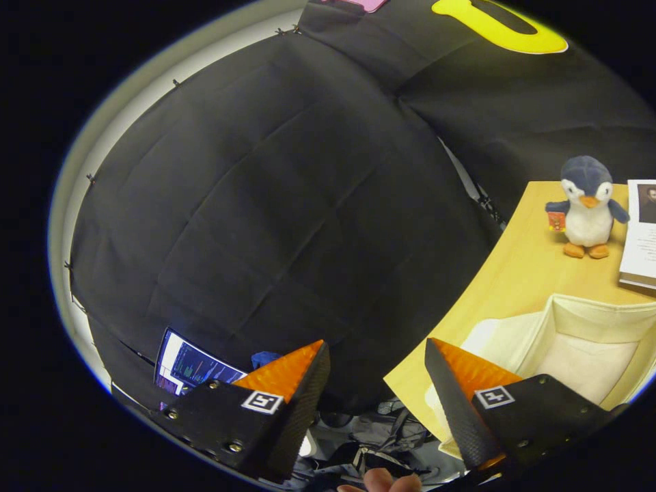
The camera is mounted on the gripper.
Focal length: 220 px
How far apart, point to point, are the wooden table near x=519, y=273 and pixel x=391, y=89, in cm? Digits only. 85.5
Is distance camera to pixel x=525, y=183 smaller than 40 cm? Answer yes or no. No.
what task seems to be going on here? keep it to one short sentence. it's not certain, but it may be picking up the plush toy and putting it in the bin.
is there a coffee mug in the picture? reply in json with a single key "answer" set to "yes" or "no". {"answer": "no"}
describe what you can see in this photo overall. a fisheye view shows a two-fingered gripper with orange pads and square markers in front of a big dark cloth backdrop. on the right is a light wood-coloured table with a penguin plush, a cream fabric bin and what looks like a book at the edge. a lit screen is visible at the lower left, and some fingertips show at the bottom.
